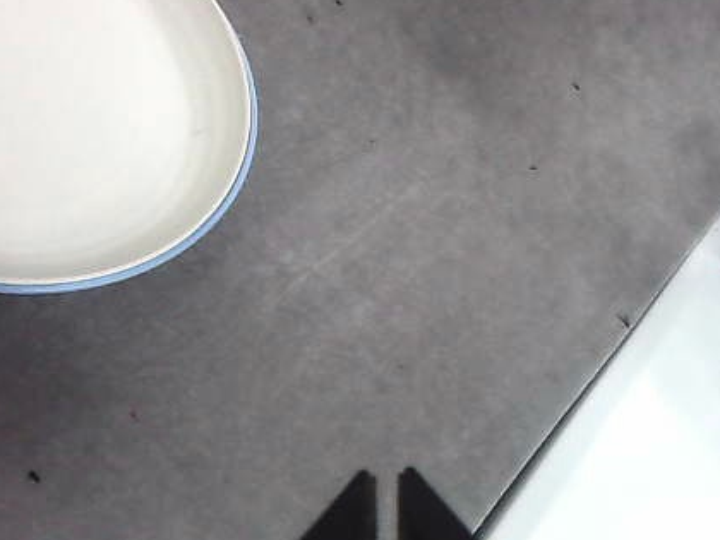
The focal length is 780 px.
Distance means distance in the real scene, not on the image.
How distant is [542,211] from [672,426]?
0.143 metres

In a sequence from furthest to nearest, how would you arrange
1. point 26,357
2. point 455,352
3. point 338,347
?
point 455,352, point 338,347, point 26,357

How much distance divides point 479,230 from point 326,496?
0.173 meters

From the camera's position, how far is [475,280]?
1.376 ft

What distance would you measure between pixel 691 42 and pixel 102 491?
50.8 cm

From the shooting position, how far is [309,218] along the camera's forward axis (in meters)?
0.394

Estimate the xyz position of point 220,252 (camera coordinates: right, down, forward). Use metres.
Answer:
(-0.065, -0.008, 0.369)

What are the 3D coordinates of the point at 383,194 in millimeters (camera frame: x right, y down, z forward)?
(12, -40, 417)

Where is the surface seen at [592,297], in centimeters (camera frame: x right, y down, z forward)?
(13.5, 1.6, 44.6)

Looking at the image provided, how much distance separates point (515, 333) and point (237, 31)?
217mm

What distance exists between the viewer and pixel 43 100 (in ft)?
1.147

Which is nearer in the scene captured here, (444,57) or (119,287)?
(119,287)

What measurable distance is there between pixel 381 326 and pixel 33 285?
165 mm

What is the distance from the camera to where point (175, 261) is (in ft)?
1.181

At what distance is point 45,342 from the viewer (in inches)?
12.72

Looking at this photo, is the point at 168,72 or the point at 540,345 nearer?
the point at 168,72

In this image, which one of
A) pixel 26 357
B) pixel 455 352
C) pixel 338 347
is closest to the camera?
pixel 26 357

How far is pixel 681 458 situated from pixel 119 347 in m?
0.304

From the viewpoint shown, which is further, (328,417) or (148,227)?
(328,417)

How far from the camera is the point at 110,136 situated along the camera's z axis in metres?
0.355

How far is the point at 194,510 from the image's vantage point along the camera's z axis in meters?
0.319

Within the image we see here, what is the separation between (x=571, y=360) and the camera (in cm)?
42.2

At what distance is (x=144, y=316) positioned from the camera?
0.344 metres
